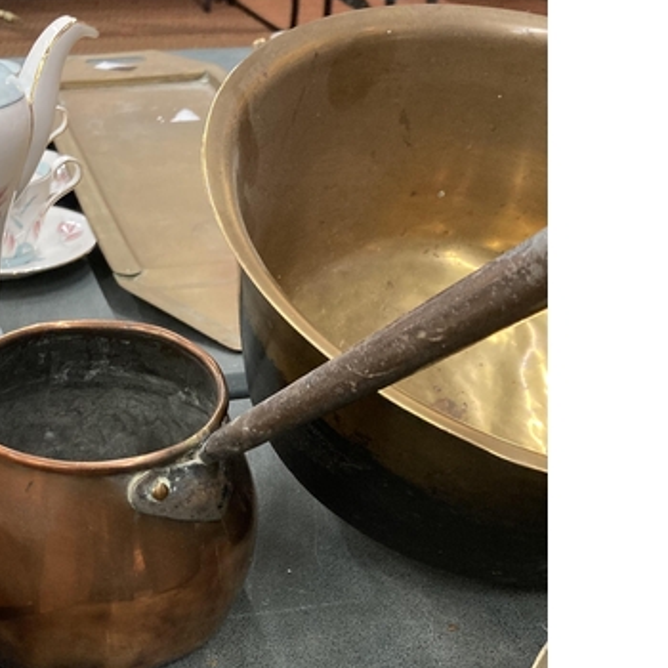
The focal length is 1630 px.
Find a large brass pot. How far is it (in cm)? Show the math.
Pixel: (386, 235)
Endpoints: (357, 12), (449, 567)
Size in the image = sqrt((449 - 357)^2 + (567 - 12)^2) = 563 px
Actual size ≈ 27.2 cm
Depth = focal length * actual size / size in the image = 1630 * 27.2 / 563 = 78.7 cm
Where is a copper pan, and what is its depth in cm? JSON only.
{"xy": [136, 478], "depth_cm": 60.5}
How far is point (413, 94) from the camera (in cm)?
80.3
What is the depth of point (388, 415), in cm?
60.3
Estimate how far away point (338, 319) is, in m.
0.81
